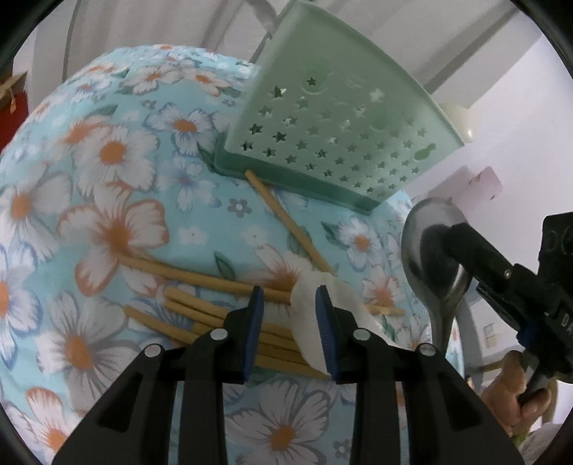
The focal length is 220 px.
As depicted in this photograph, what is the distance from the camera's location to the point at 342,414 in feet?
0.355

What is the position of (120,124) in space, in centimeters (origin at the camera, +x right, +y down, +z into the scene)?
(-11.8, -8.3, 10.7)

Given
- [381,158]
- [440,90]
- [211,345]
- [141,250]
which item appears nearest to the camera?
[211,345]

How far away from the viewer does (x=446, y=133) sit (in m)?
0.125

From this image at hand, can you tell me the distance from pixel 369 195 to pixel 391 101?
0.106 metres

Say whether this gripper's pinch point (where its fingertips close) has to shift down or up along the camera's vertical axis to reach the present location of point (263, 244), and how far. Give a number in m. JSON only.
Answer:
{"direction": "up", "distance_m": 0.032}

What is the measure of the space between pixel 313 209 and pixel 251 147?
7.4cm

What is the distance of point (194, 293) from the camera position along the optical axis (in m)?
0.104

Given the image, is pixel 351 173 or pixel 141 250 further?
pixel 351 173

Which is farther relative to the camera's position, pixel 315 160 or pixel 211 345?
pixel 315 160

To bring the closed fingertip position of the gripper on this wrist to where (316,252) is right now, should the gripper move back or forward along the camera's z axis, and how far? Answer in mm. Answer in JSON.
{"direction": "forward", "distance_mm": 28}

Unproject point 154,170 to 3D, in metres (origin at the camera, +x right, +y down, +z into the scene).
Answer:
(-0.080, -0.043, 0.111)

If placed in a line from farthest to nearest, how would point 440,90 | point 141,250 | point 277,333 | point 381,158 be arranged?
1. point 440,90
2. point 381,158
3. point 277,333
4. point 141,250

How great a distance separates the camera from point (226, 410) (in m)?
0.082

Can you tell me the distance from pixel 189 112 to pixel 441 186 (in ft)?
5.646

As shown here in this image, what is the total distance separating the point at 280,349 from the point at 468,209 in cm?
154.6

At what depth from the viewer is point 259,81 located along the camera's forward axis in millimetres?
101

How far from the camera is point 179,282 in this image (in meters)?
0.103

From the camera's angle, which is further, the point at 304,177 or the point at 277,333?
the point at 304,177

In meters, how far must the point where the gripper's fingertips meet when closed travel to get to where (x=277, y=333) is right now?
0.023

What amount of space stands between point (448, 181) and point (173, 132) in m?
1.743

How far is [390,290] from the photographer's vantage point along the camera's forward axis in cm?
18.9

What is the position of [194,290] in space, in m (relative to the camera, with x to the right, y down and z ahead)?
(-0.047, 0.026, 0.105)

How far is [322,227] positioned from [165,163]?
0.129 m

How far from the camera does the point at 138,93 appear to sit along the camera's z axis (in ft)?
0.428

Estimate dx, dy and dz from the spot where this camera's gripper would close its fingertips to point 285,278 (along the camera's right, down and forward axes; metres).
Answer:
(0.000, -0.012, 0.005)

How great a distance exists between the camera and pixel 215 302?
0.108 meters
